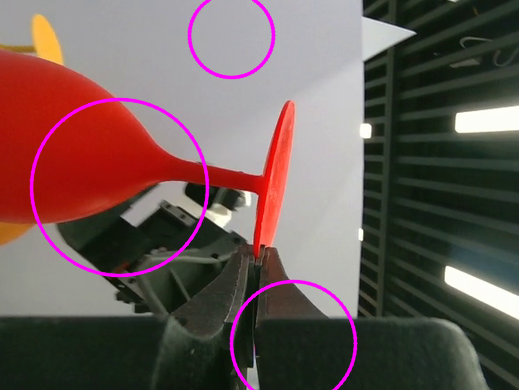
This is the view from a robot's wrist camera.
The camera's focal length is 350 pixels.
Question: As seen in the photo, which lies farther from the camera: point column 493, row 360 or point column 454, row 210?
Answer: point column 454, row 210

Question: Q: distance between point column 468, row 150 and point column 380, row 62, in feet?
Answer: 3.9 ft

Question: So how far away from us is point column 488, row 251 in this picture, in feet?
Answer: 5.9 ft

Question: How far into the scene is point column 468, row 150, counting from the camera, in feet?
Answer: 6.6 ft

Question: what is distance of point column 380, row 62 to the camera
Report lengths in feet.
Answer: 9.4 ft

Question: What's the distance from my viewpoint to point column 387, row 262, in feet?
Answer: 8.9 ft

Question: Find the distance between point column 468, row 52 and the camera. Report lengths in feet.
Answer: 6.5 ft

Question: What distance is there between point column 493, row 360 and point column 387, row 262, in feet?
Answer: 3.4 ft

